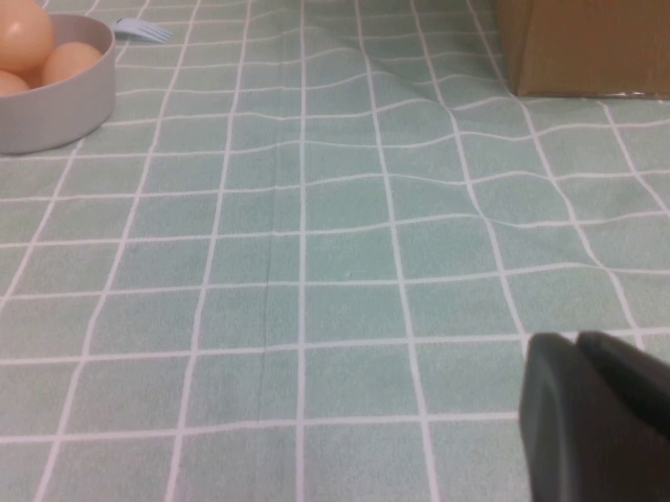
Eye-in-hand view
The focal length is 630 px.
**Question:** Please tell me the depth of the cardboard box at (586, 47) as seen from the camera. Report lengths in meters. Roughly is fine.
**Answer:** Roughly 0.39 m

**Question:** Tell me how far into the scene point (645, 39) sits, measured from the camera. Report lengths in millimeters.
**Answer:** Roughly 383 mm

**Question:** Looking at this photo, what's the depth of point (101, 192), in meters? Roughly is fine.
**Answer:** Roughly 0.37 m

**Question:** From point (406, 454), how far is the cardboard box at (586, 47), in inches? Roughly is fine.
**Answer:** Roughly 11 in

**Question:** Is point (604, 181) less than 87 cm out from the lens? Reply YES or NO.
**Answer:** YES

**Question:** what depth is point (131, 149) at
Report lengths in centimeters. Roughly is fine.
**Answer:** Roughly 40 cm

